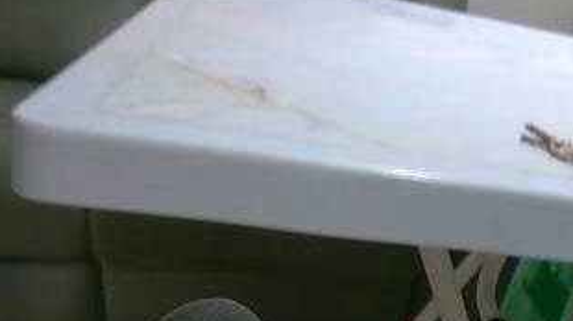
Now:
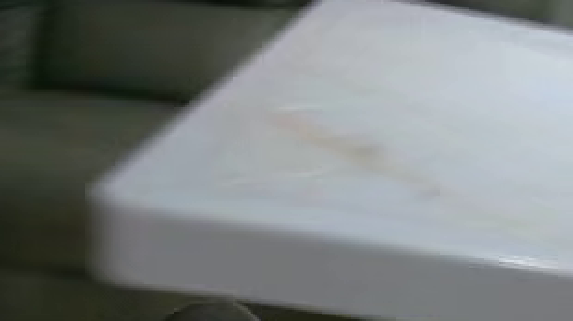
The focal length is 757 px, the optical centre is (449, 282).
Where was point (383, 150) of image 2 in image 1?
[274, 90]
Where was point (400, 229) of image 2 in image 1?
[299, 146]
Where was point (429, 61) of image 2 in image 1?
[306, 24]
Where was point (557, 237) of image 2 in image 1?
[436, 155]
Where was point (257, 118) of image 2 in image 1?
[151, 62]
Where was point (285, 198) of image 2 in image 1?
[191, 122]
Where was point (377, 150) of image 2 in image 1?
[269, 89]
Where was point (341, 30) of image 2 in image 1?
out of view
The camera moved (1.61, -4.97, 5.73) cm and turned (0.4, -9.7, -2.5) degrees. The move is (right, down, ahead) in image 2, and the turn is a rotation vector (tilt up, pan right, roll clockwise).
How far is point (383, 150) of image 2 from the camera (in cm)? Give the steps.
Same point in image 1: (274, 90)
Lens distortion: small
Corrected for the turn = (274, 90) rotated by (-0.4, 9.7, 2.5) degrees = (413, 95)
Shift in y = 95 − 150 = -55 px
Pixels from centre = 95 − 282 = -187 px
Depth = (focal length × move down − pixels from centre × move ahead) / shift = (757 × (-4.97) − (-187) × 5.73) / (-55) = (-3762.29 − (-1071.51)) / (-55) = -2690.78 / (-55) = 48.9 cm
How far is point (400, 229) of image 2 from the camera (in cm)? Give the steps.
Same point in image 1: (299, 146)
Lens distortion: small
Corrected for the turn = (299, 146) rotated by (-0.4, 9.7, 2.5) degrees = (435, 150)
Shift in y = 150 − 229 = -79 px
Pixels from centre = 150 − 282 = -132 px
Depth = (focal length × move down − pixels from centre × move ahead) / shift = (757 × (-4.97) − (-132) × 5.73) / (-79) = (-3762.29 − (-756.36)) / (-79) = -3005.93 / (-79) = 38.0 cm
